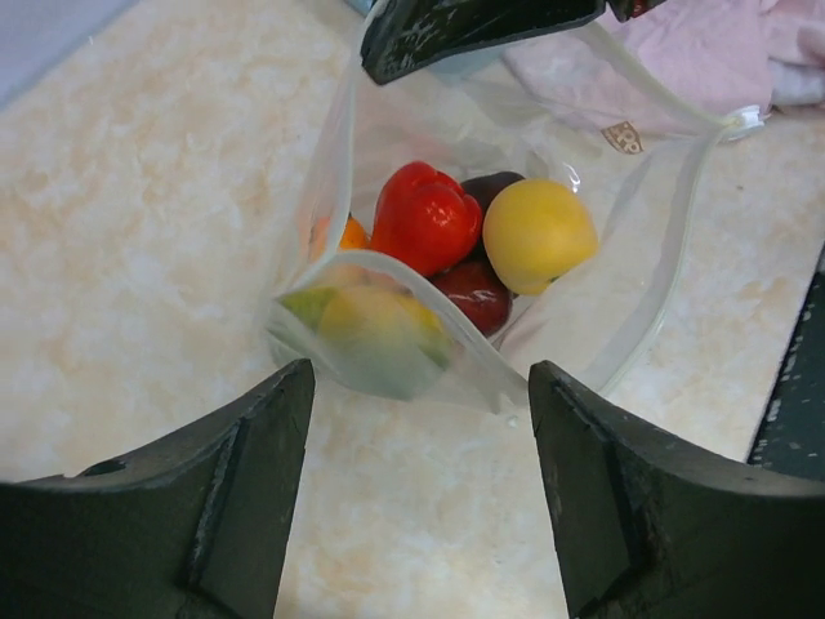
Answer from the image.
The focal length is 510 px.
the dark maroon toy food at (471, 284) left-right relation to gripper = right
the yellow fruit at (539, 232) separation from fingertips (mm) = 135
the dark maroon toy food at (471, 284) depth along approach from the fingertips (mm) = 113
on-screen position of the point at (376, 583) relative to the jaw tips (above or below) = below
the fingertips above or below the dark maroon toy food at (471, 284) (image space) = below
